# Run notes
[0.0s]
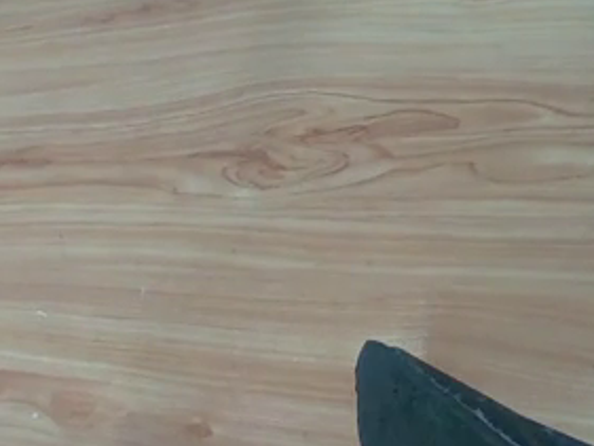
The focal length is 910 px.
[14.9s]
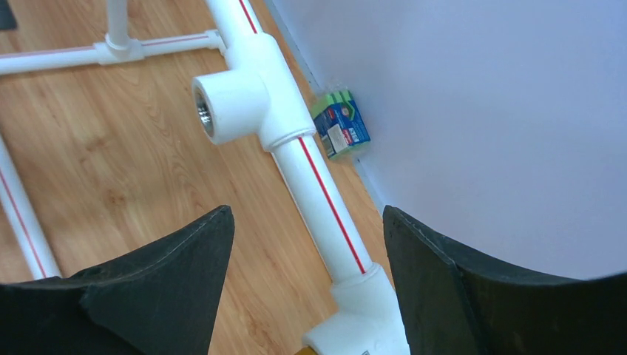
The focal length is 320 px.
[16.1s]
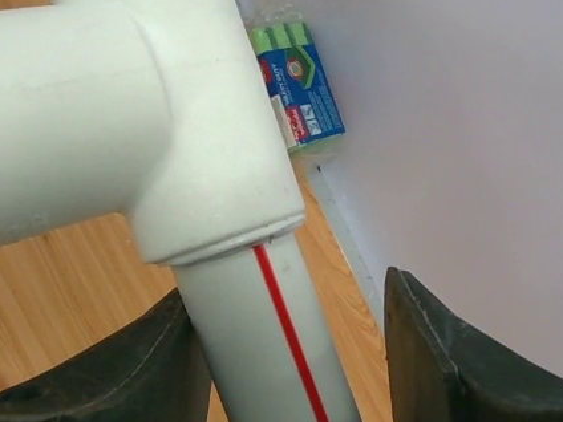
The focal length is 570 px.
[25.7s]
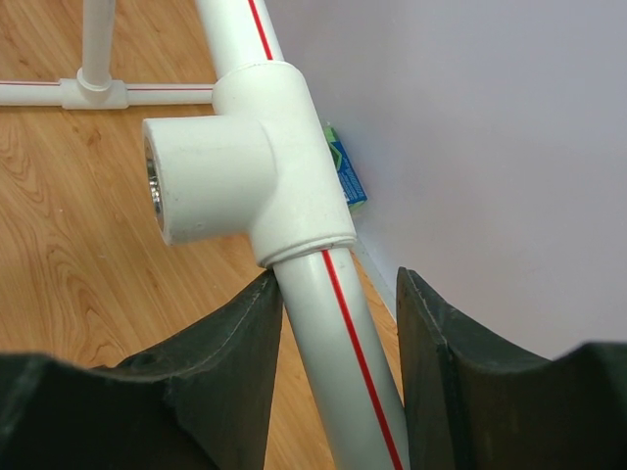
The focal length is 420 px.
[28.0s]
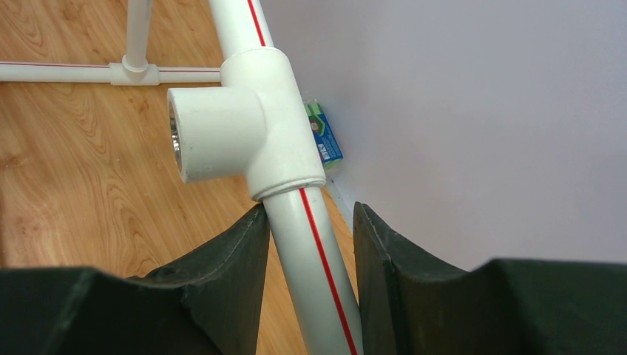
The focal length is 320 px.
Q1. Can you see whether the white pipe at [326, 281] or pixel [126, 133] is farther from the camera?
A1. pixel [126, 133]

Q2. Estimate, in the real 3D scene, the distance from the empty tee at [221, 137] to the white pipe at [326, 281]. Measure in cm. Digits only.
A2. 6.6

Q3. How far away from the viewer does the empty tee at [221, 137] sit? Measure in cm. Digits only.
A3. 11.7

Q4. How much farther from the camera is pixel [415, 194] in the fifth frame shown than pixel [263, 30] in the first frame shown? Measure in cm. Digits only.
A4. 14.1

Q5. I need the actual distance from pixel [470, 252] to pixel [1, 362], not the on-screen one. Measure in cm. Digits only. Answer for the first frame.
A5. 17.1

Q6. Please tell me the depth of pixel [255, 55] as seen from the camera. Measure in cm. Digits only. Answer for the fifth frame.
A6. 13.6

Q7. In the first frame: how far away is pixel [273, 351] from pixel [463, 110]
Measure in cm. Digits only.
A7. 10.4

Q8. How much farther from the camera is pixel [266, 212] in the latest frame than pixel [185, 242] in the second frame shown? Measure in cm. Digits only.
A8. 3.7

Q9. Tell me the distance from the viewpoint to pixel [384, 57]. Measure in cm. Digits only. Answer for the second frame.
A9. 56.9

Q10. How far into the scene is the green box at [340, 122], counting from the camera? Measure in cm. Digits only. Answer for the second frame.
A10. 61.6

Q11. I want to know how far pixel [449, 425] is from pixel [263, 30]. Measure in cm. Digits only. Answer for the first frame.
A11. 28.8

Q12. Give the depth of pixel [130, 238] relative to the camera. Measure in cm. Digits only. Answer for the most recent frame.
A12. 43.4

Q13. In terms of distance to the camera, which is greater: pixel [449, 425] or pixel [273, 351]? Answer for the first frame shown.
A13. pixel [273, 351]

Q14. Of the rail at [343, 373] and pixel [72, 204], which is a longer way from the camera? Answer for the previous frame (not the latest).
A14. pixel [72, 204]

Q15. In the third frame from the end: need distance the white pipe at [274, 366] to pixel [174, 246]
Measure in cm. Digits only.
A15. 3.0

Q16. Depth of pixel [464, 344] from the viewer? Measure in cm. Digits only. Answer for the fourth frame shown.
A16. 8.1

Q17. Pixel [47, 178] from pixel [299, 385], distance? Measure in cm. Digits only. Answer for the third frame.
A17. 5.9

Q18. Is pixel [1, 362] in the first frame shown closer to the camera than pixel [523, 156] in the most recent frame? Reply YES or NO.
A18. YES.

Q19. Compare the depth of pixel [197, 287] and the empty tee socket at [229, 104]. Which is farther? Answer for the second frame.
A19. empty tee socket at [229, 104]

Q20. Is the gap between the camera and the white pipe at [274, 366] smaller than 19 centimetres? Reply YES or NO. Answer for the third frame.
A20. YES.

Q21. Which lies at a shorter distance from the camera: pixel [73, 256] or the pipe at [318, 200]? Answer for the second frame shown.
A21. pipe at [318, 200]

